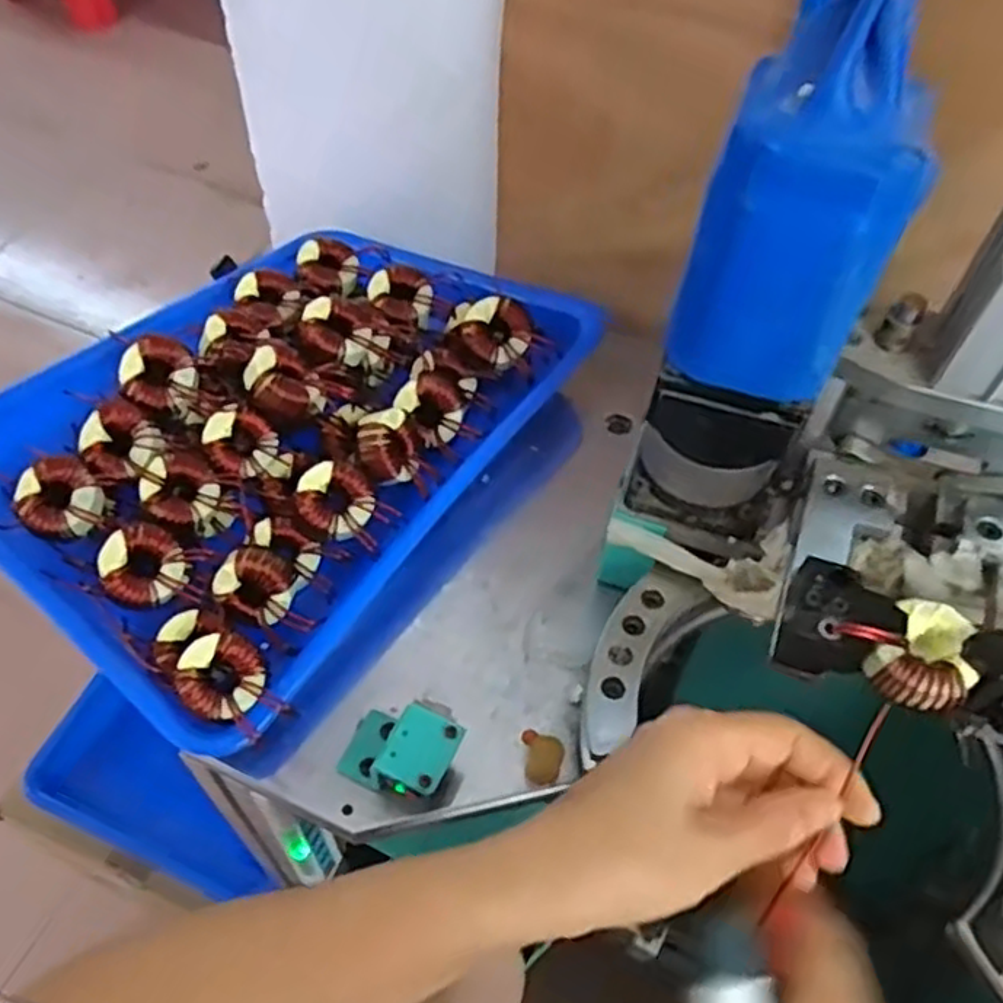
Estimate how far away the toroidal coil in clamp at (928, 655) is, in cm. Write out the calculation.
Edges: (863, 672), (978, 672)
Actual span ≈ 4.1 cm
Apparent span = 978 − 863 = 115 px
Focal length ≈ 880 px
Distance = focal length × actual span ÷ apparent span = 880 × 4.1 ÷ 115 = 31.4 cm
